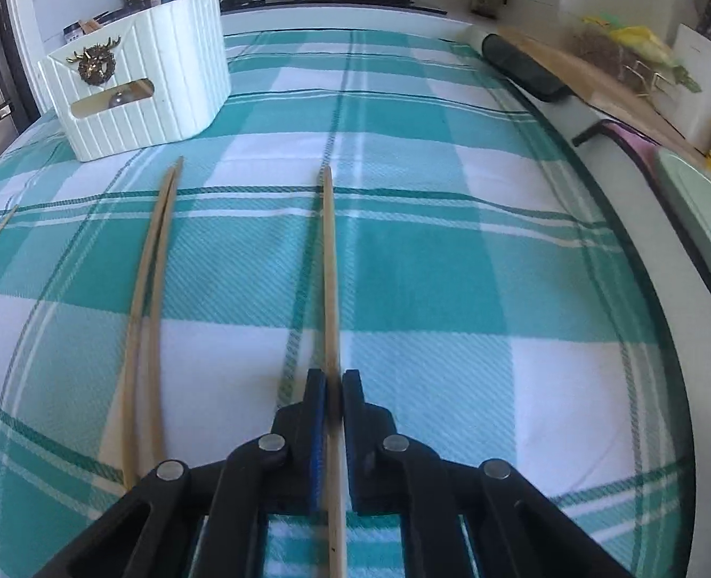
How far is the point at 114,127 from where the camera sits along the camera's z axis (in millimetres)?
203

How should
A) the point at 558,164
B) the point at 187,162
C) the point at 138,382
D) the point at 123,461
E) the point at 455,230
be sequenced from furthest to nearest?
the point at 558,164 → the point at 187,162 → the point at 455,230 → the point at 138,382 → the point at 123,461

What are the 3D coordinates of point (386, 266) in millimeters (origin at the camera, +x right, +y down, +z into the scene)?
(16, -11, 163)

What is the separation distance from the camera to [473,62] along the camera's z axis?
418 millimetres

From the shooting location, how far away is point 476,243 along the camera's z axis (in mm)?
176

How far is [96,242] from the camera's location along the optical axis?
0.164 m

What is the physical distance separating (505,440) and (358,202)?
14.9 cm

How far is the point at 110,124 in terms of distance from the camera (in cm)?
19.9

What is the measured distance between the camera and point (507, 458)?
0.365ft

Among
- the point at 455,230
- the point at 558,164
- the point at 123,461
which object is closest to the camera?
the point at 123,461

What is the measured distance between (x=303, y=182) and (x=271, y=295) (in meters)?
0.087

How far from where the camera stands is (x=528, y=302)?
155 mm

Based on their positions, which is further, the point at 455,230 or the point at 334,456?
the point at 455,230

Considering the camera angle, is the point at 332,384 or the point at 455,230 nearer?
the point at 332,384

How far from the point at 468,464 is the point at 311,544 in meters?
0.067

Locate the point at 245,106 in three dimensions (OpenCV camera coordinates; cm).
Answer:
(-10.4, -17.8, 26.9)

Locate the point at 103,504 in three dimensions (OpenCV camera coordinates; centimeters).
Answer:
(-10.4, 9.2, 8.4)

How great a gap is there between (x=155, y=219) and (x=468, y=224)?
190 millimetres

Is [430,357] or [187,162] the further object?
[187,162]

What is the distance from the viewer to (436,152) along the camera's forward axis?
230mm

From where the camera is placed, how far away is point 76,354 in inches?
4.74

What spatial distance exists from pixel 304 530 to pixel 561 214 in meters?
0.241

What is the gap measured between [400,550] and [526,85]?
0.422 metres
